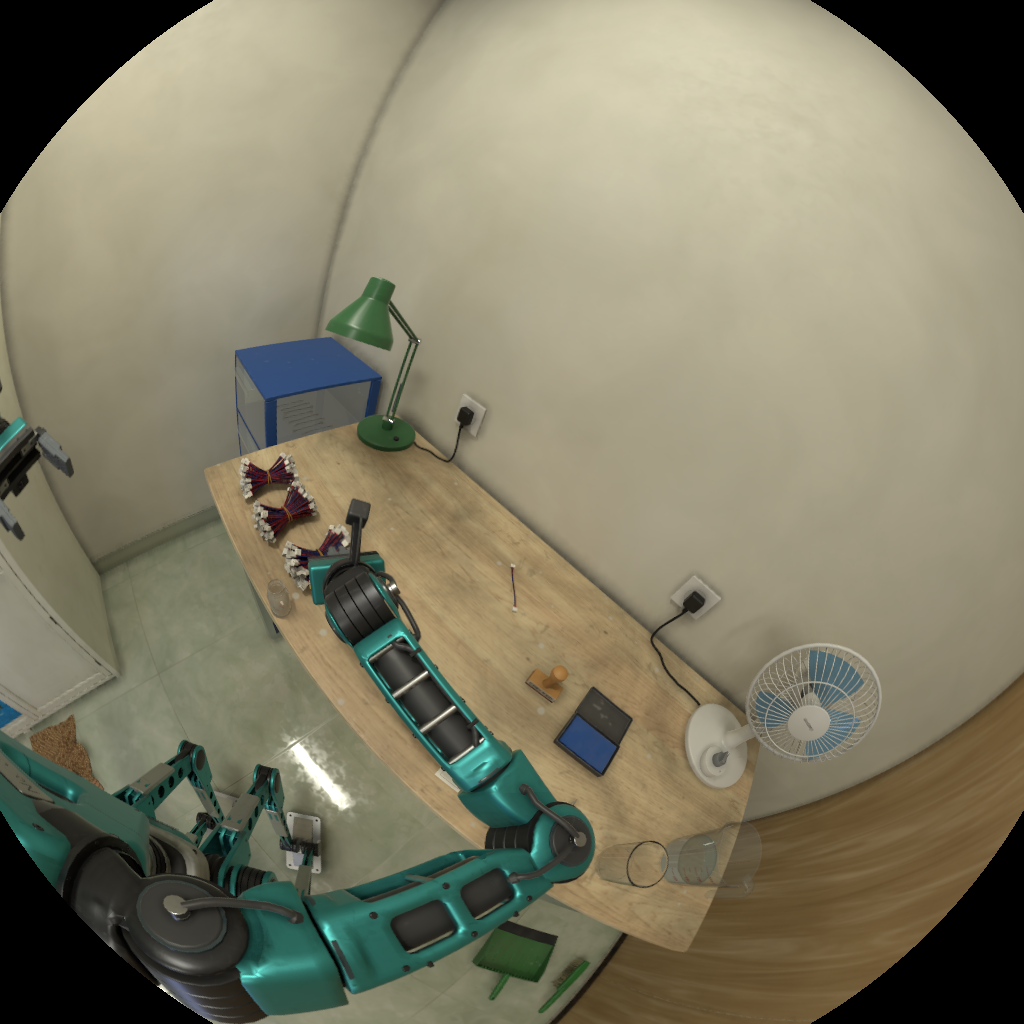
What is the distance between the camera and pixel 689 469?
614 mm

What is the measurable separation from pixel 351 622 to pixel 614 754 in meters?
0.509

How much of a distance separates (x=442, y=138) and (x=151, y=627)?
195.8 centimetres

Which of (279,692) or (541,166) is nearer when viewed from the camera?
(541,166)

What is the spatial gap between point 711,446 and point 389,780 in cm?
134.0

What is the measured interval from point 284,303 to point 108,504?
1.089 metres

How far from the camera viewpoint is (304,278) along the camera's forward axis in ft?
3.236

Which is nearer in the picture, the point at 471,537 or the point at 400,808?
the point at 471,537

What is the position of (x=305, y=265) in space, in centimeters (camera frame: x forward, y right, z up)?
(94.9, -76.8, 91.7)

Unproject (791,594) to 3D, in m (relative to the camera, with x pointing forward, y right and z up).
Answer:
(0.551, 0.561, -0.166)

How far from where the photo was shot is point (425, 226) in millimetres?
738

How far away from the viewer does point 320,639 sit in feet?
1.620

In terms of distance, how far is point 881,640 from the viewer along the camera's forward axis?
426 millimetres

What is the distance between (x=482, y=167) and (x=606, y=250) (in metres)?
0.425

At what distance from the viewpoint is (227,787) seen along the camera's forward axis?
64.3 centimetres

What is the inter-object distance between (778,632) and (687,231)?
2.660ft

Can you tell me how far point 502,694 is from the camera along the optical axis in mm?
549

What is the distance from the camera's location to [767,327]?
434 mm

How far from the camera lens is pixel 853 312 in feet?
1.058

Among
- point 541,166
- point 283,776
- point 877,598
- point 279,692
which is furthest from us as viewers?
point 279,692

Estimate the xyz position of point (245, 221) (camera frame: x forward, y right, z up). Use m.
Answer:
(0.645, -0.865, 0.942)

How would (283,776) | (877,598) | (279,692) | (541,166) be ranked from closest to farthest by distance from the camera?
(877,598) < (541,166) < (283,776) < (279,692)
